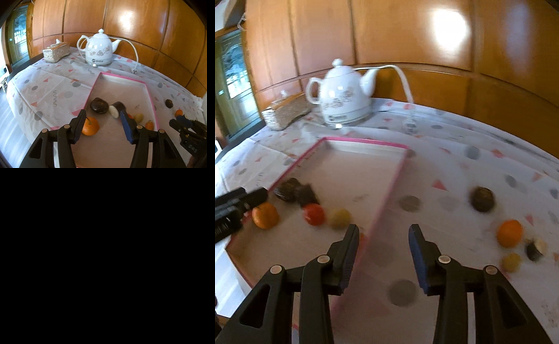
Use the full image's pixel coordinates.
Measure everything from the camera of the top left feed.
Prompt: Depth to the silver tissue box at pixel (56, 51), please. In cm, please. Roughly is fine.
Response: 38

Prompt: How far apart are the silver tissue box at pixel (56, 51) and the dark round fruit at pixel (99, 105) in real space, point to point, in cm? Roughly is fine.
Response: 43

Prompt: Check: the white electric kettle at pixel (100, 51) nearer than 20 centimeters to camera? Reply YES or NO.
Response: NO

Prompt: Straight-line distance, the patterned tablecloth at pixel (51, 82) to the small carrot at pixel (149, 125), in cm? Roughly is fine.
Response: 36

